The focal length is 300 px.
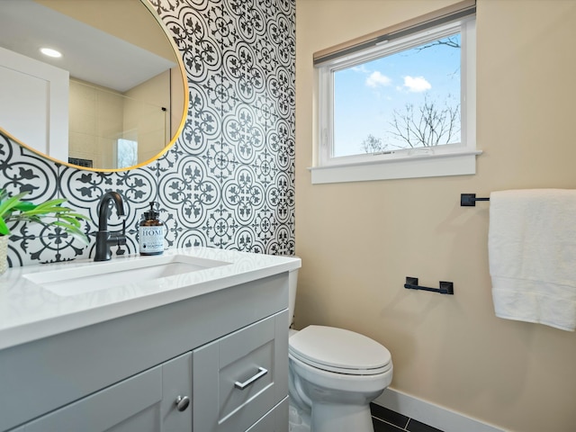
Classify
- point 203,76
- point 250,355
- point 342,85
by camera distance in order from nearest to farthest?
point 250,355, point 203,76, point 342,85

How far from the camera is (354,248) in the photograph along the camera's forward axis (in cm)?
167

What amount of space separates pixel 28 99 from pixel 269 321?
967mm

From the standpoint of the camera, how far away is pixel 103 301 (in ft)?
1.73

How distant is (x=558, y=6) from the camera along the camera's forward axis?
1.16m

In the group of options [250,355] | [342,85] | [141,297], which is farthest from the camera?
[342,85]

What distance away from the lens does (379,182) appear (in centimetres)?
158

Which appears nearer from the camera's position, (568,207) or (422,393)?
(568,207)

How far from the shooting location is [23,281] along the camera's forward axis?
2.26 ft

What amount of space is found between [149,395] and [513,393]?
1.45 meters

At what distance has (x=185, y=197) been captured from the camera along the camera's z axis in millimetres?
1268

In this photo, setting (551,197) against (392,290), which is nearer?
(551,197)

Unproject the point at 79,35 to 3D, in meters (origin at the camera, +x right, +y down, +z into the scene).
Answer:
(-0.68, -0.59, 0.97)

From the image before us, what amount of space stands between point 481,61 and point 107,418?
177 centimetres

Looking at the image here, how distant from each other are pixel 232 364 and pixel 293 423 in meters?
0.95

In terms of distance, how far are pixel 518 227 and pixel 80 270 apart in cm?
152

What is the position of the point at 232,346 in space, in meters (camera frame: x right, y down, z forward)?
(-0.14, 0.33, 0.75)

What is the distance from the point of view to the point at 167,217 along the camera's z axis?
120 centimetres

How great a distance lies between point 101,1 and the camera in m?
1.02

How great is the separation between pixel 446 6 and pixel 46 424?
6.42 feet

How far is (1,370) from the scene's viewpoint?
419 mm

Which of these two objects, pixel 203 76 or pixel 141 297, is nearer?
pixel 141 297

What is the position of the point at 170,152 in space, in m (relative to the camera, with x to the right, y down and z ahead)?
(-0.48, -0.26, 1.22)
